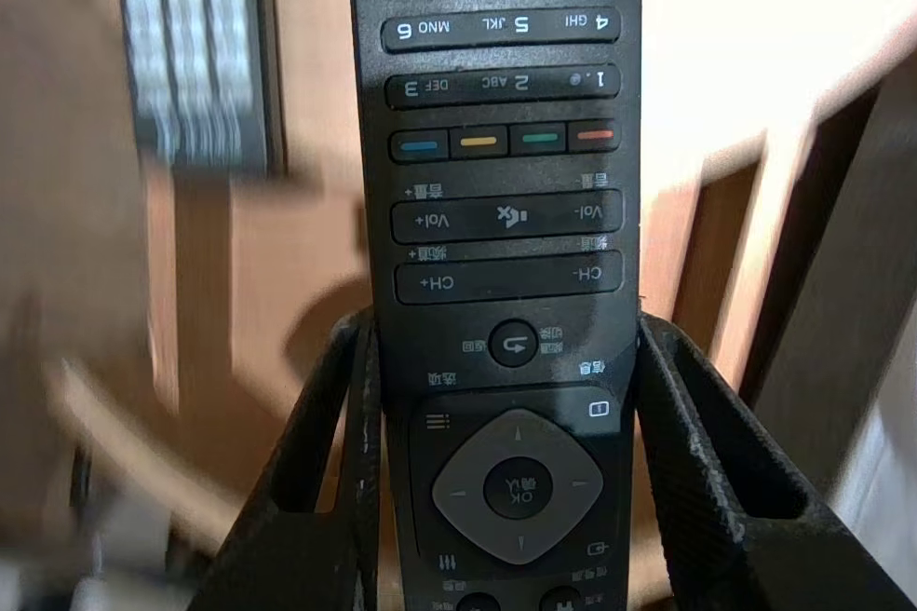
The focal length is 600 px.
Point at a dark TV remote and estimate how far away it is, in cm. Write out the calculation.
Pixel: (498, 82)
Edges: (380, 335), (636, 335)
Span in the image = 636 − 380 = 256 px
Real span ≈ 3.6 cm
Depth = focal length × real span / span in the image = 600 × 3.6 / 256 = 8.4 cm
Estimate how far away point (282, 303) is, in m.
0.35
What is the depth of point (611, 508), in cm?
8.9
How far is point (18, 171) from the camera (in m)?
0.80
